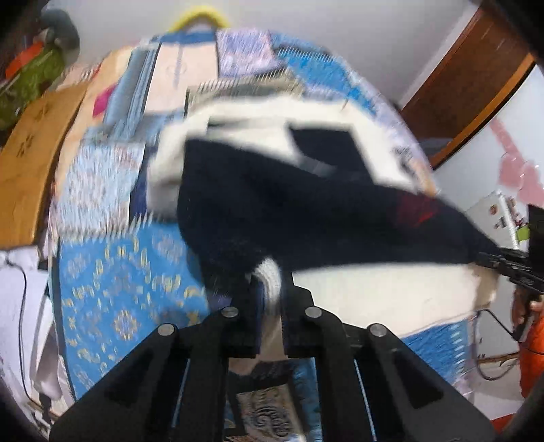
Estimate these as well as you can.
Input: Estimate the true distance between the point at (347, 140) and the point at (432, 179).
[A] 102 cm
[B] 53 cm
Output: B
Input: The point at (118, 330) to the point at (401, 61), how far?
[A] 2293 cm
[B] 1089 cm
[C] 517 cm
[D] 246 cm
Output: D
Input: Need the closer of the point at (401, 61) and the point at (170, 166) to the camera.
[A] the point at (401, 61)
[B] the point at (170, 166)
Output: B
Input: What's the camera's distance to the point at (118, 330)?
[A] 14 cm
[B] 28 cm
Output: A
Input: Tell me how far into the scene the point at (108, 221) sits, measured from the camera.
[A] 4 cm
[B] 9 cm
[C] 20 cm
Output: C
Input: How far apart, point to point, are the point at (170, 166) and the point at (108, 221)?
[A] 3 cm
[B] 12 cm
[C] 7 cm
[D] 5 cm
Output: B
Input: Can you tell how far the point at (432, 179) is from the camera?
[A] 18 cm
[B] 11 cm
[C] 31 cm
[D] 54 cm
Output: D
